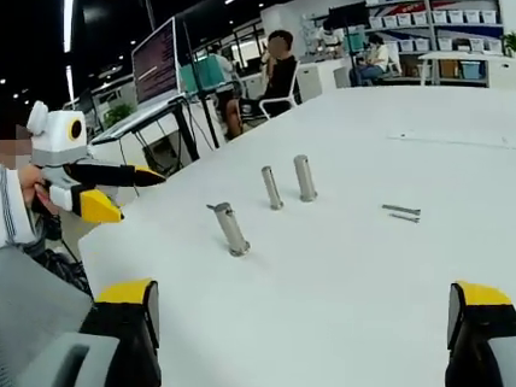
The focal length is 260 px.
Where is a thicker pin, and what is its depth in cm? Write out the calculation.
Position in the image: (306, 177)
Endpoints: (301, 154), (309, 202)
Size in pixels = sqrt((309 - 301)^2 + (202 - 154)^2) = 49 px
Real size: about 7.0 cm
Distance = focal length * real size / size in pixels = 260 * 7.0 / 49 = 37.1 cm
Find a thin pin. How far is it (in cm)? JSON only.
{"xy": [271, 187], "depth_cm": 34.8}
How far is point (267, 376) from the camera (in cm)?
14.8
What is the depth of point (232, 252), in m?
0.297
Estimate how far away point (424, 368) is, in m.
0.122
